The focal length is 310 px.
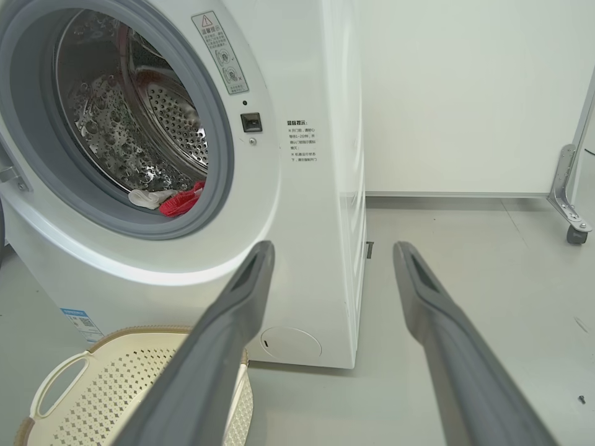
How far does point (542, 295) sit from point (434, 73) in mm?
553

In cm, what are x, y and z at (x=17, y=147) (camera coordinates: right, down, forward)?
(-36.4, -9.8, 40.9)

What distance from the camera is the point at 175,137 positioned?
0.726 meters

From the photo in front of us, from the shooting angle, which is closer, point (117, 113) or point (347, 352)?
point (347, 352)

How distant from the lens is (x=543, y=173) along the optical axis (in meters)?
0.763

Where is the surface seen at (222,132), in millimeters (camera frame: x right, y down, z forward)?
(-79, -95, 328)

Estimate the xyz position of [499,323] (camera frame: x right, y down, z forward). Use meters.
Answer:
(0.394, 0.196, 0.564)

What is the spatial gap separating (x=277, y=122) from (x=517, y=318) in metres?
0.599

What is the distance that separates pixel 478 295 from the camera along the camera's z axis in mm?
626

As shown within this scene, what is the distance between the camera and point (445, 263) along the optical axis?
0.722m

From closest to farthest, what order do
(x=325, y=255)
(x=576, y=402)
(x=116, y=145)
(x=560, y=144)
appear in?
(x=325, y=255), (x=576, y=402), (x=116, y=145), (x=560, y=144)

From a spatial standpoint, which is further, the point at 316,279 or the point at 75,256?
the point at 75,256

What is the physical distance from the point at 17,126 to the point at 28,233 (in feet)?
0.541

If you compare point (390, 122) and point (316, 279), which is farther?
point (390, 122)

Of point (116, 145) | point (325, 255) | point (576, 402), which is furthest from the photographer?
point (116, 145)

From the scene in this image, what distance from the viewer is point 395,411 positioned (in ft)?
1.501

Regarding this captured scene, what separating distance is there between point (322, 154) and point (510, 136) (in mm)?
688

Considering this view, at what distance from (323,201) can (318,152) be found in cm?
5.5

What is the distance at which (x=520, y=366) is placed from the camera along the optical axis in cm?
48.7

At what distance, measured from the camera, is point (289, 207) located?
0.344 meters

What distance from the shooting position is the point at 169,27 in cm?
28.4

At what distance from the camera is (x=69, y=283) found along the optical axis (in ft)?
1.701

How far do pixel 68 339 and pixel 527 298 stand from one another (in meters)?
0.987
